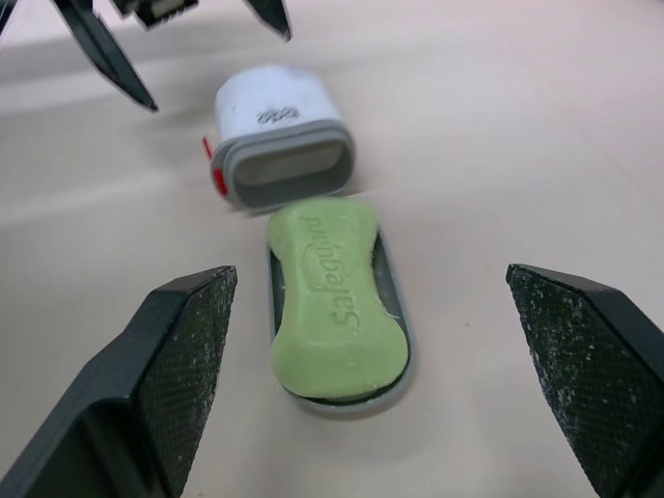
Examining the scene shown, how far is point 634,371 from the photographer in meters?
0.06

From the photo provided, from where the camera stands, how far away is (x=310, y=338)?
13.7 cm

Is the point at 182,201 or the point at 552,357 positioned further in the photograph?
the point at 182,201

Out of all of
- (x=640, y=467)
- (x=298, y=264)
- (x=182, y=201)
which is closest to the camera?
(x=640, y=467)

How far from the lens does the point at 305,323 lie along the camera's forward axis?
0.14m

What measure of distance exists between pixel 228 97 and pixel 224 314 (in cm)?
15.5

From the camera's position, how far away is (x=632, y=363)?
6.1 cm

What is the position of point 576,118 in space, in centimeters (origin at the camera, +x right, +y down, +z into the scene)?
(15.2, -8.2, 25.1)

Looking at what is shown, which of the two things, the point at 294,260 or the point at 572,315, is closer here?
the point at 572,315

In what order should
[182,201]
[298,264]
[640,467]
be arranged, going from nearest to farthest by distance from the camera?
[640,467] → [298,264] → [182,201]

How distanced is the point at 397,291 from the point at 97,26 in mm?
201

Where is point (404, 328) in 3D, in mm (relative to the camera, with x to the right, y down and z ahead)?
(29, 32, 167)

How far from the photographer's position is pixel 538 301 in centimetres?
8.9

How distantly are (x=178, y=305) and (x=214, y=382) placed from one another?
0.02 meters

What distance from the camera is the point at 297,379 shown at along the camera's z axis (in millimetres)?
135

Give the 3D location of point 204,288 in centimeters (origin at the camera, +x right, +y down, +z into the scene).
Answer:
(-2.6, 0.8, 8.1)

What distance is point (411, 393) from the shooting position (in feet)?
0.49

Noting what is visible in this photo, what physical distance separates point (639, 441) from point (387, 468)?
89mm

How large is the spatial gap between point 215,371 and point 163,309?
0.02 m

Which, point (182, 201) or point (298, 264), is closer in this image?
point (298, 264)

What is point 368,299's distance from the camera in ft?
0.49

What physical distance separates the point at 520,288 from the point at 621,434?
39 mm

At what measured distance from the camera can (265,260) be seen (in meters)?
0.20
